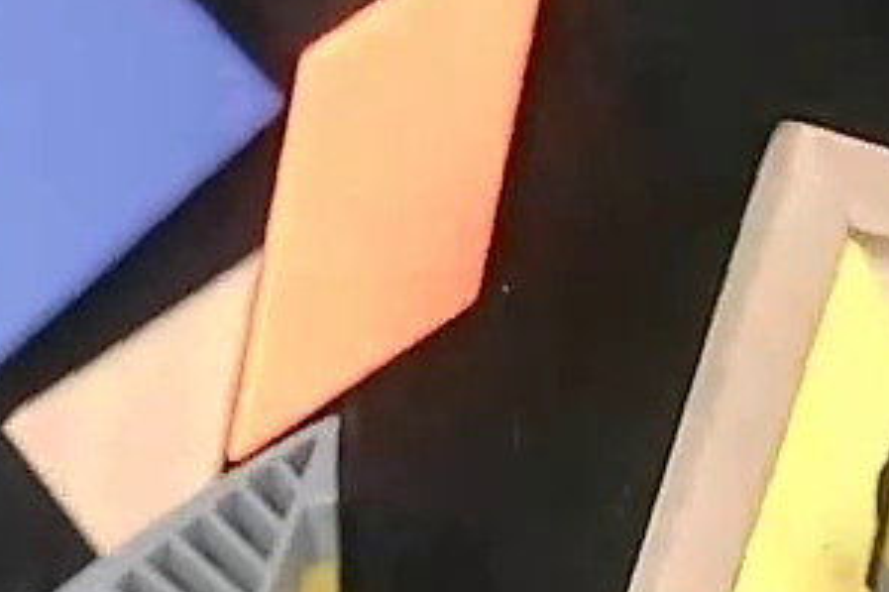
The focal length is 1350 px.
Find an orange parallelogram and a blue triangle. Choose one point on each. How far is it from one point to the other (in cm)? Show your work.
Orange parallelogram: at (396, 171), depth ≈ 15.3 cm
Blue triangle: at (84, 78), depth ≈ 14.1 cm
Offset across the image ≈ 3.3 cm
Depth offset = 15.3 - 14.1 = 1.2 cm
Straight-line distance = sqrt(offset across the image^2 + depth offset^2) = sqrt(3.3^2 + 1.2^2) = 3.5 cm
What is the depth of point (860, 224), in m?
0.159
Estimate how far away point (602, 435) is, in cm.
16.3
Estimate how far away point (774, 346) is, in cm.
16.0
